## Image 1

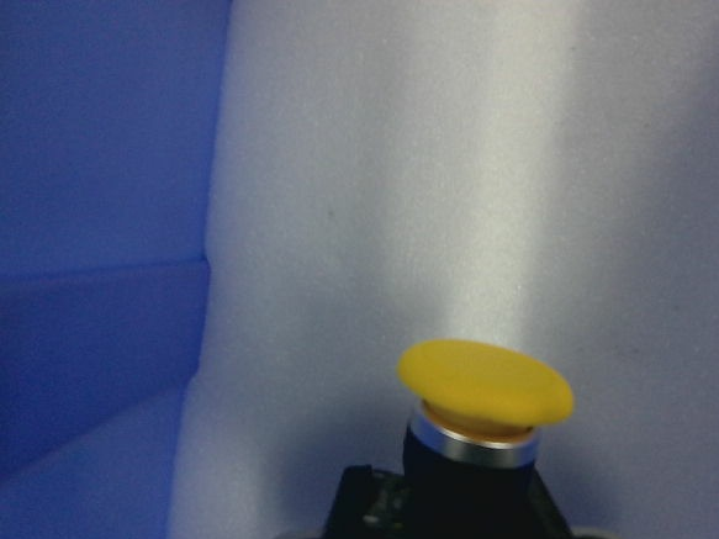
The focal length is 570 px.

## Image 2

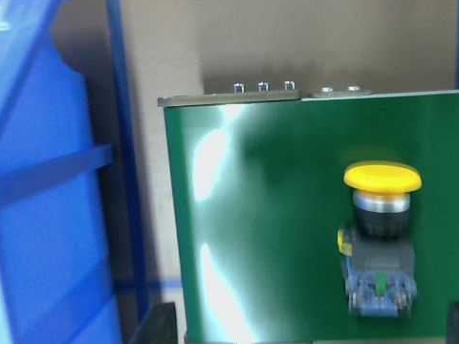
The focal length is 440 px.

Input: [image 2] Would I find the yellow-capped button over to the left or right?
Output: right
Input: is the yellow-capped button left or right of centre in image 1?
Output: right
